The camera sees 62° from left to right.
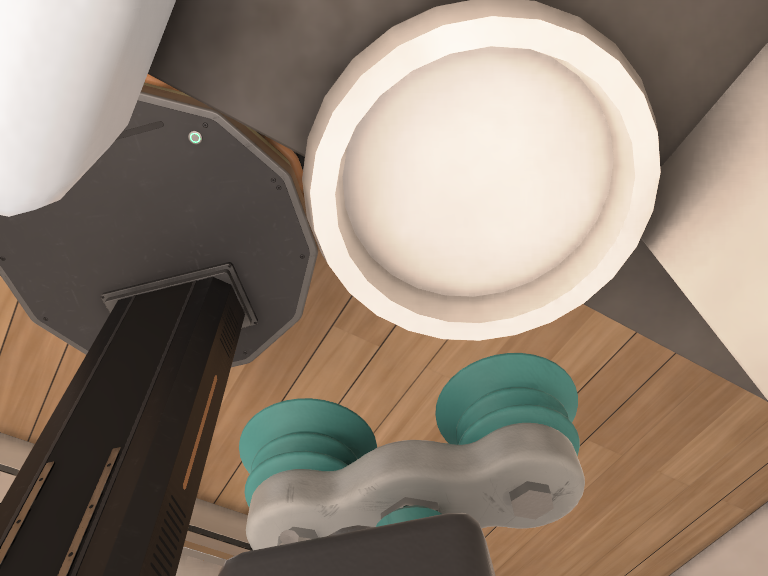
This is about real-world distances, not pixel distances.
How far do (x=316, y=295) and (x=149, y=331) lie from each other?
0.51 m

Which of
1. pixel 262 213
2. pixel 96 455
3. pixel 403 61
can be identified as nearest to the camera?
pixel 403 61

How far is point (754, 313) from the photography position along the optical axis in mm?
257

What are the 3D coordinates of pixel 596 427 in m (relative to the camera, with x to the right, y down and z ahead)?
(0.570, 0.374, 1.717)

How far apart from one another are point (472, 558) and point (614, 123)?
0.924 feet

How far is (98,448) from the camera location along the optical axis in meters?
0.80

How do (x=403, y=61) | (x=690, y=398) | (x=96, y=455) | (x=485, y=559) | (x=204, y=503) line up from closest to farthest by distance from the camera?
(x=485, y=559) < (x=403, y=61) < (x=96, y=455) < (x=690, y=398) < (x=204, y=503)

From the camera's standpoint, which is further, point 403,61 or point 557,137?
point 557,137

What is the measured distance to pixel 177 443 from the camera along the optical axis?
2.630 ft

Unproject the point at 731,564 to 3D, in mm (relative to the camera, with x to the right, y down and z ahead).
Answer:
(1042, 829, 1921)

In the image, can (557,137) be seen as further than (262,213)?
No

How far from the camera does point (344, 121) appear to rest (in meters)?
0.29

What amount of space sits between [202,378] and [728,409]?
1423mm

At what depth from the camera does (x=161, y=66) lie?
1.039 feet

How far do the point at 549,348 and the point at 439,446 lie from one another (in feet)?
4.91

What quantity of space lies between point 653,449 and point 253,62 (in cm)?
175.4

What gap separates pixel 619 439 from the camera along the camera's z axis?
174.5cm

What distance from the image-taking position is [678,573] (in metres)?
2.06

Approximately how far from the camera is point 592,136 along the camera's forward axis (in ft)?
1.05

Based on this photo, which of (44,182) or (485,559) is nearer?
(485,559)

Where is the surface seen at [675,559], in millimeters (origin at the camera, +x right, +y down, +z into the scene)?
(931, 867, 2045)

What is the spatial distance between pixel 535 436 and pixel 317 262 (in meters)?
1.31

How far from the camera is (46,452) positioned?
82.0 centimetres
